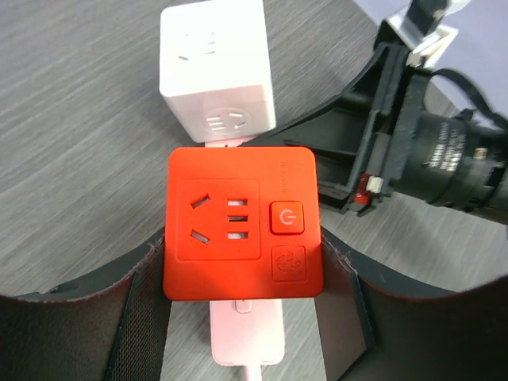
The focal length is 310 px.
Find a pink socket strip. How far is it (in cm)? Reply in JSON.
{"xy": [245, 342], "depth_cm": 18.7}
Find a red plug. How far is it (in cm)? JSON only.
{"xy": [243, 222], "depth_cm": 11.9}
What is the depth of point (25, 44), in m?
0.223
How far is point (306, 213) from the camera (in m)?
0.122
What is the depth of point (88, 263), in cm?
19.6
